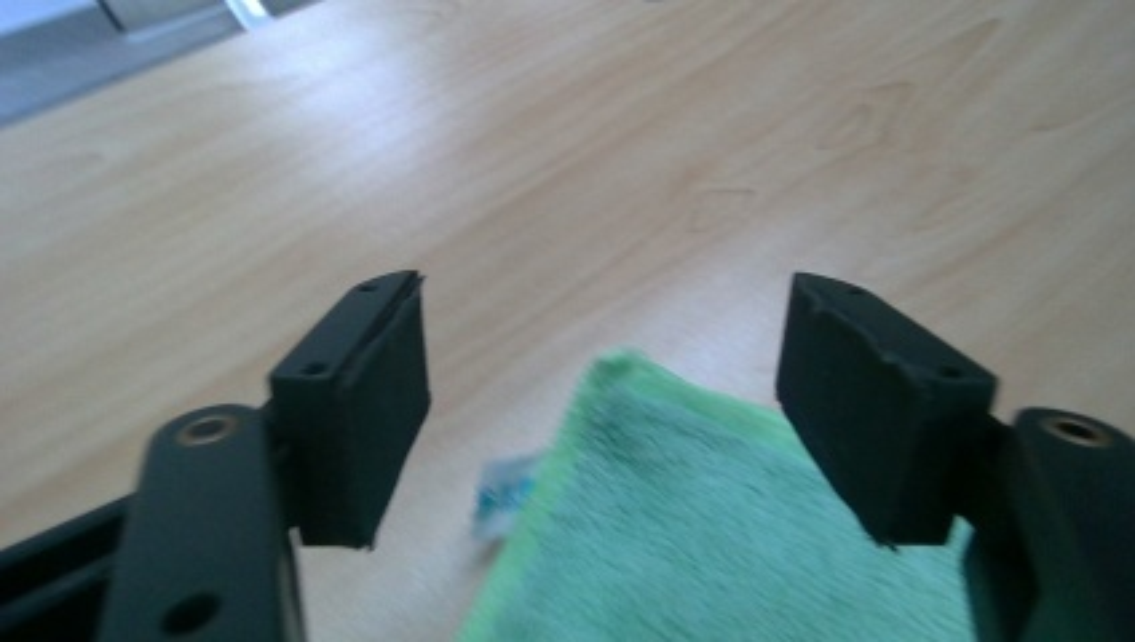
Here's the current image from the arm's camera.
I'd like to know the width of the small white label. [inches] About 0.5 inches.
